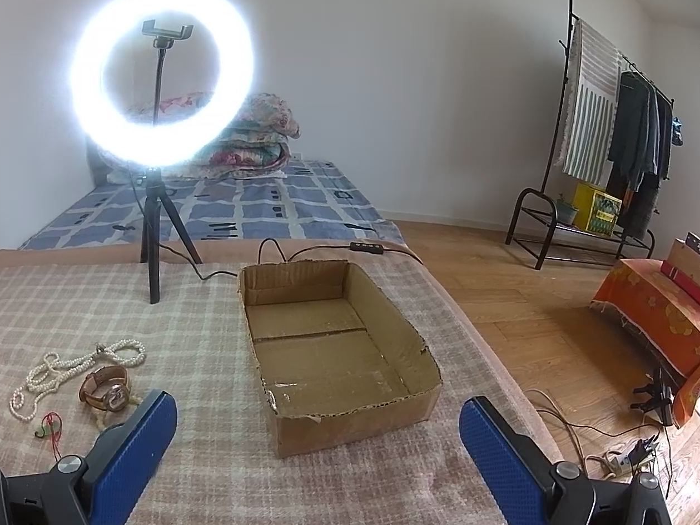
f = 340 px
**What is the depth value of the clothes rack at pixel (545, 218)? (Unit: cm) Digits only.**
158.7

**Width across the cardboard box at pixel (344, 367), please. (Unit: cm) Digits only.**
18.5

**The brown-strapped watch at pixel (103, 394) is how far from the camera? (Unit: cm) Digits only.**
31.6

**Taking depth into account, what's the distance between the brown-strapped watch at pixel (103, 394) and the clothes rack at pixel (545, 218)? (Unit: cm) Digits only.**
206.3

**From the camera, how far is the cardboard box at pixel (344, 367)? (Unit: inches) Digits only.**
15.5

